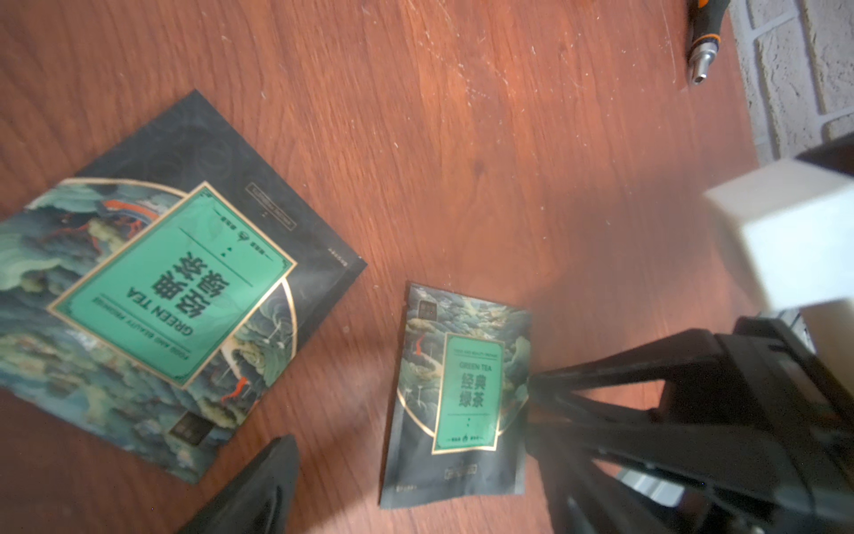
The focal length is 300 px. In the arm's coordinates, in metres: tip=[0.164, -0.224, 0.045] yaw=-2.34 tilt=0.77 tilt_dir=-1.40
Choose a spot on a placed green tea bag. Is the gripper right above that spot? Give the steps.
Placed green tea bag: pixel (461, 410)
Where the gripper would land: (376, 412)
Gap right in the picture ~ 0.044 m
Gap up in the picture ~ -0.005 m
Picture right, in the arm's axes = (cos(yaw), sin(yaw)) = (cos(-2.34), sin(-2.34)) = (-0.696, -0.718)
Picture up, in the arm's axes = (-sin(yaw), cos(yaw)) = (0.718, -0.696)
Move = gap right * picture right + gap up * picture up = 0.044 * (-0.696, -0.718) + (-0.005) * (0.718, -0.696) = (-0.034, -0.028) m
Target = tip + move = (0.164, -0.224) + (-0.034, -0.028) = (0.130, -0.252) m
Length of the move = sqrt((-0.034)**2 + (-0.028)**2) = 0.044 m
Lined up (within 0.02 m)? 0.044 >= 0.02, so no
